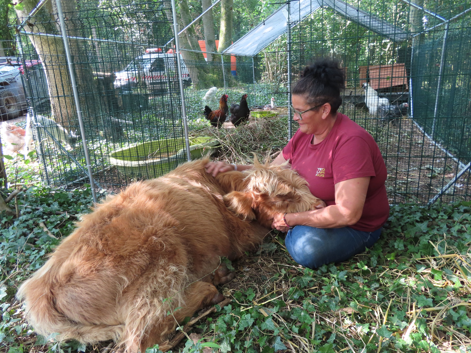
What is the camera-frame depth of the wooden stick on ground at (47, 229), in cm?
351.0
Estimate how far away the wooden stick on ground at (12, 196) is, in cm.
375.8
